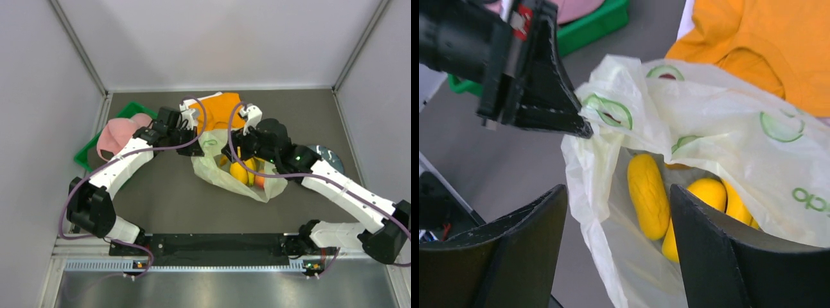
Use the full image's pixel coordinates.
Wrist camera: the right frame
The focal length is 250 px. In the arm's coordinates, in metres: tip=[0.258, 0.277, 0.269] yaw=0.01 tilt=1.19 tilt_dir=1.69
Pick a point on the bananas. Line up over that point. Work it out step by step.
Bananas: pixel (647, 195)
Spot straight below the gripper: (658, 215)
Gap right in the image ≈ -0.013 m
Gap up in the image ≈ 0.026 m
Image right, in the arm's axes = (cos(yaw), sin(yaw)) = (cos(0.01), sin(0.01)) = (1.000, 0.010)
Image up, in the arm's axes = (-sin(yaw), cos(yaw)) = (-0.010, 1.000)
Move = gap right × image right + gap up × image up = -0.013 × (1.000, 0.010) + 0.026 × (-0.010, 1.000) = (-0.013, 0.026) m
Goal = tip + move = (0.258, 0.277) + (-0.013, 0.026) = (0.245, 0.303) m
Length of the move = √((-0.013)² + 0.026²) = 0.029 m
Already lined up (within 0.02 m)? 0.029 ≥ 0.02, so no
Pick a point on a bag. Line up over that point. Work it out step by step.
Bag: pixel (727, 141)
Spot straight below the gripper: (658, 215)
Gap right in the image ≈ 0.077 m
Gap up in the image ≈ 0.052 m
Image right, in the arm's axes = (cos(yaw), sin(yaw)) = (cos(0.01), sin(0.01)) = (1.000, 0.010)
Image up, in the arm's axes = (-sin(yaw), cos(yaw)) = (-0.010, 1.000)
Move = gap right × image right + gap up × image up = 0.077 × (1.000, 0.010) + 0.052 × (-0.010, 1.000) = (0.076, 0.053) m
Goal = tip + move = (0.258, 0.277) + (0.076, 0.053) = (0.334, 0.330) m
Length of the move = √(0.076² + 0.053²) = 0.093 m
Already lined up (within 0.02 m)? 0.093 ≥ 0.02, so no
